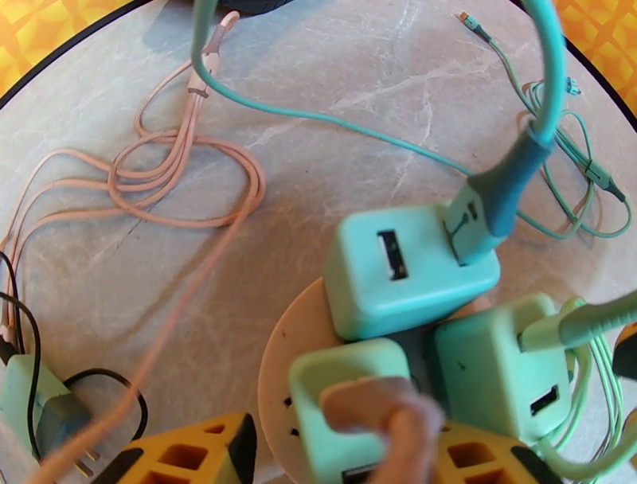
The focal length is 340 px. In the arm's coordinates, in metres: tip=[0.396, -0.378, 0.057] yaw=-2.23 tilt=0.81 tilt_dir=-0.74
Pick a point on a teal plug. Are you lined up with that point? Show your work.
Teal plug: pixel (334, 454)
Where the gripper would land if lowered vertically: (329, 419)
Offset right in the picture ~ -0.001 m
Offset up in the picture ~ -0.005 m
Picture right, in the arm's axes = (cos(yaw), sin(yaw)) = (cos(-2.23), sin(-2.23)) = (-0.612, -0.790)
Picture up, in the arm's axes = (-sin(yaw), cos(yaw)) = (0.790, -0.612)
Move = offset right * picture right + offset up * picture up = -0.001 * (-0.612, -0.790) + (-0.005) * (0.790, -0.612) = (-0.003, 0.004) m
Goal = tip + move = (0.396, -0.378) + (-0.003, 0.004) = (0.393, -0.374) m
Length of the move = sqrt((-0.003)**2 + 0.004**2) = 0.005 m
Lined up (within 0.02 m)? 0.005 < 0.02, so yes
